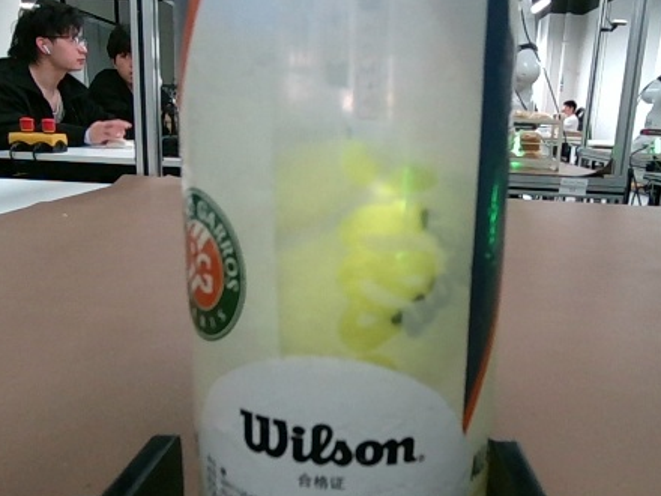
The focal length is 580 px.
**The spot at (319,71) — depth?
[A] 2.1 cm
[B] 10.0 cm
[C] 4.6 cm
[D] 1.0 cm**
B

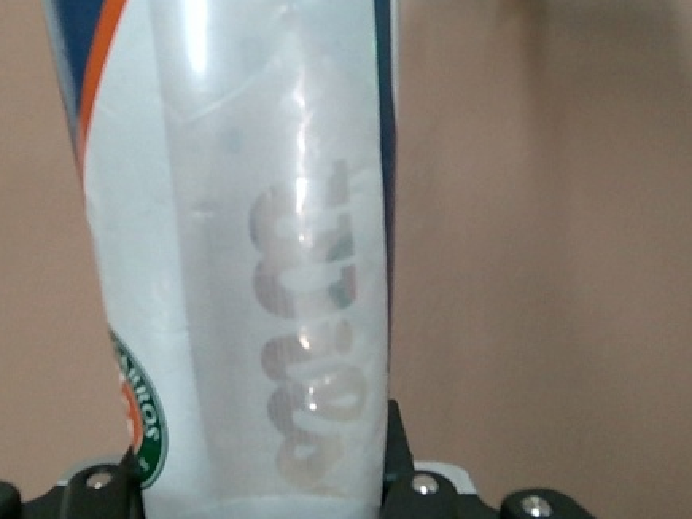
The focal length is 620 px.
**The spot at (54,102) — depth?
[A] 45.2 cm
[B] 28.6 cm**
A

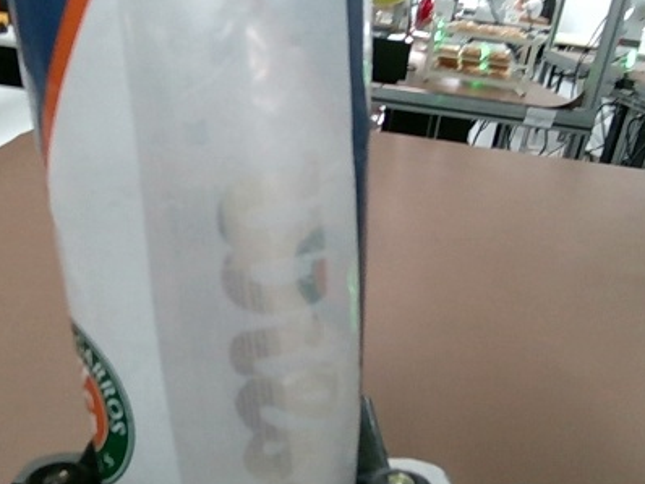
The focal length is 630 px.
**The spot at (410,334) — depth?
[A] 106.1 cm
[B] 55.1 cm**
B

